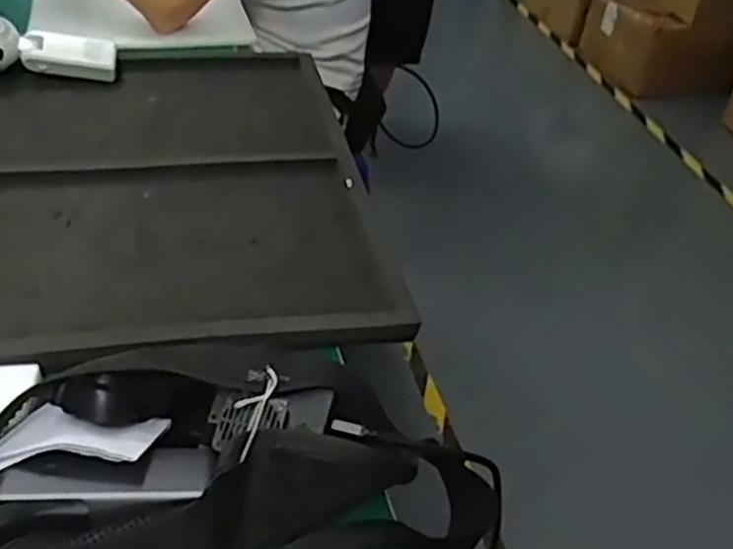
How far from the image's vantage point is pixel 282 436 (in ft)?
1.48

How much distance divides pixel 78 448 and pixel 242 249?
11.04 inches

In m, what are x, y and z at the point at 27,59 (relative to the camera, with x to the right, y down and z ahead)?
(-0.414, -0.261, 0.917)

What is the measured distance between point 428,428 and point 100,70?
0.96m

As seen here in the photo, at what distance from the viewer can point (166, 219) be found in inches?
27.86

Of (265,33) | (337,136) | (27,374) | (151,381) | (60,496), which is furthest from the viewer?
(265,33)

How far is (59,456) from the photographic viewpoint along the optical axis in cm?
43.4

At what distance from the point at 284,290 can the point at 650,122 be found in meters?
2.34

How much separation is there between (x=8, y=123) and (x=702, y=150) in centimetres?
223.9

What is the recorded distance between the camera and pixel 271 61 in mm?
1045

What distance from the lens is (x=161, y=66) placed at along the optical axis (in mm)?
984

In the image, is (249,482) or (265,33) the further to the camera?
(265,33)

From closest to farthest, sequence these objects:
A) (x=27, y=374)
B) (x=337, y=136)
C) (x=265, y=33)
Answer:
(x=27, y=374) < (x=337, y=136) < (x=265, y=33)

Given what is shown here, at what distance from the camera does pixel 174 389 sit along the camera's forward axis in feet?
1.57

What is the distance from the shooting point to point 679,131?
2578mm

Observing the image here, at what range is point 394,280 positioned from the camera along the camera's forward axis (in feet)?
2.11

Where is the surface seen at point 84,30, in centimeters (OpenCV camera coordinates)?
(-39.4, -34.0, 105.4)

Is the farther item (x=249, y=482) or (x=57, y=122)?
(x=57, y=122)

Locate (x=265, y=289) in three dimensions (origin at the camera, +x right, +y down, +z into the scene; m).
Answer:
(-0.085, 0.013, 0.626)

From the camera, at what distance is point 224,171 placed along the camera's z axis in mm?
790

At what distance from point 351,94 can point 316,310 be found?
81.0 centimetres

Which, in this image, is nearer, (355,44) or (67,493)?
(67,493)

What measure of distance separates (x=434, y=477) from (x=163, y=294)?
0.26 meters
